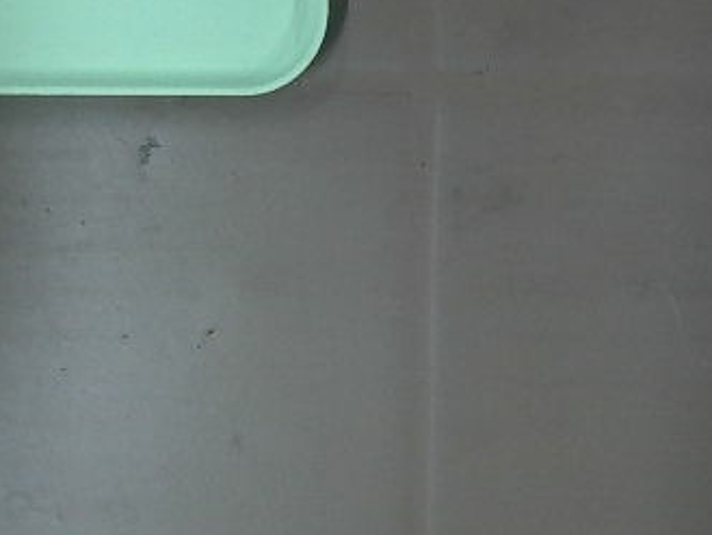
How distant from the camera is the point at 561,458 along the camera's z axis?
0.446 meters

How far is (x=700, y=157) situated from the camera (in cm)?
41.9

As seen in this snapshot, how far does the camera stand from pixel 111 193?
429 millimetres

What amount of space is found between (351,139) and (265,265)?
0.214 feet

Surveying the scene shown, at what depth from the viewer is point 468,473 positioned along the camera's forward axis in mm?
449

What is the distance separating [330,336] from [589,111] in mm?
146

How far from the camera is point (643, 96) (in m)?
0.414

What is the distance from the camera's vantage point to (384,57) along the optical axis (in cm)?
41.4

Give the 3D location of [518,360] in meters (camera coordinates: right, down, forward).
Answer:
(0.071, 0.041, 0.438)

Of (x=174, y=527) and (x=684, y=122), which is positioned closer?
(x=684, y=122)

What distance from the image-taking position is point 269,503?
45.4cm

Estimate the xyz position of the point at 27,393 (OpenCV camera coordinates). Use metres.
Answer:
(-0.144, 0.055, 0.447)

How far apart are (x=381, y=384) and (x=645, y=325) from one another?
11.8 centimetres

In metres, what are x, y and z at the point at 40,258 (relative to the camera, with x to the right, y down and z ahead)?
(-0.135, -0.004, 0.435)

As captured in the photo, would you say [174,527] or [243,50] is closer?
[243,50]

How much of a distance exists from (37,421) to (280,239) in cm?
13.6

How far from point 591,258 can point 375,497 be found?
0.144 meters

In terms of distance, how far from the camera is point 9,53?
416mm

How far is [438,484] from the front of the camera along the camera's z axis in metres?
0.450

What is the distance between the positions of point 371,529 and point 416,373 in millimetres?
77

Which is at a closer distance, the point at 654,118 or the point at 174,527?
the point at 654,118
